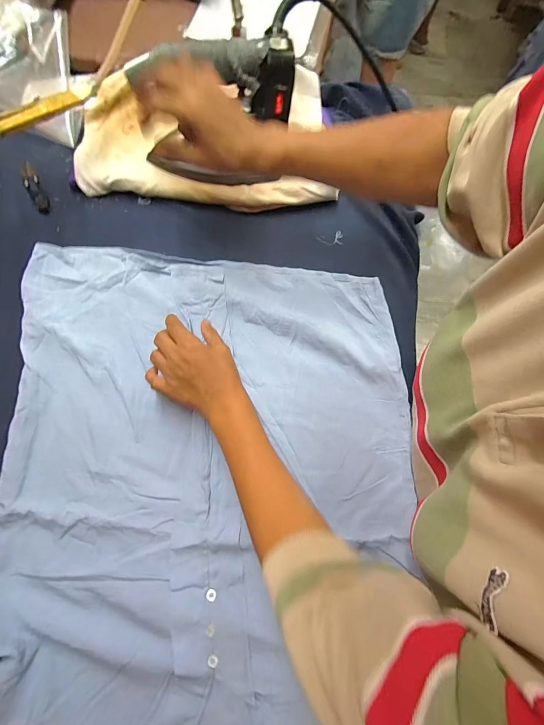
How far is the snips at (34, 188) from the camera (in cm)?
47.3
